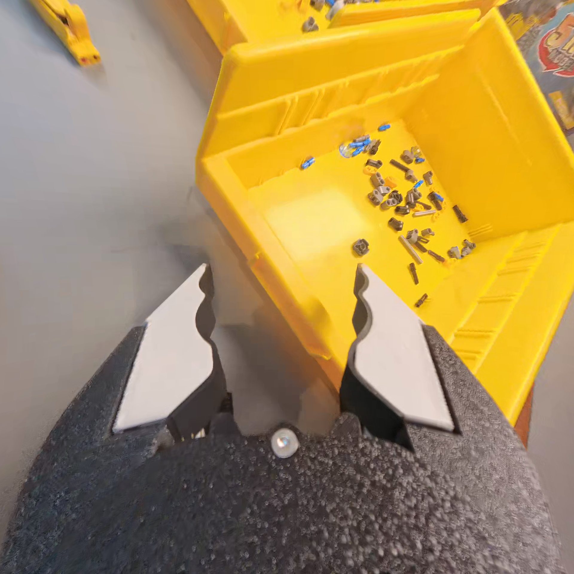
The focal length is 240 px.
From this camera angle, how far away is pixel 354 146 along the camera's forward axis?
24.4 centimetres

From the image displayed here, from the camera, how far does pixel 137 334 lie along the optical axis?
0.084m

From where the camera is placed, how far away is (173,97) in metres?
0.188

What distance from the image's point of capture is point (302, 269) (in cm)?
20.1

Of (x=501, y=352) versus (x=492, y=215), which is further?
(x=492, y=215)

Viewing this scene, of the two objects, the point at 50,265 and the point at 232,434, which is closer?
the point at 232,434

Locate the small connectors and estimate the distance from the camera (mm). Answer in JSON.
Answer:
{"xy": [410, 198], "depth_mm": 259}

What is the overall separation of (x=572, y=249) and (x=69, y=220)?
37.6 centimetres

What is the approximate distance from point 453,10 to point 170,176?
261 millimetres

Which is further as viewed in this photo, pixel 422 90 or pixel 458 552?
pixel 422 90

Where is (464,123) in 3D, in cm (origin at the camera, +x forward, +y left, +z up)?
(24.6, -18.2, 16.8)

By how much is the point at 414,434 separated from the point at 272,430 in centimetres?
14.1

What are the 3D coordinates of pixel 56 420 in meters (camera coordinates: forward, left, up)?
(0.129, 0.123, -0.072)

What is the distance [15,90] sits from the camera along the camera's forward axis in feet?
0.485

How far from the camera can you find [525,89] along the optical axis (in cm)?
20.7

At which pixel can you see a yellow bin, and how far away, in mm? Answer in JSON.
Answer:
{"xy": [310, 217], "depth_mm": 213}

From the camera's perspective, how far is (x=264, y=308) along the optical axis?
7.37 inches

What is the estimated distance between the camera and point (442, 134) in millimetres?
264

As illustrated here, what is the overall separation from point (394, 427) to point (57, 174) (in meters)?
0.218
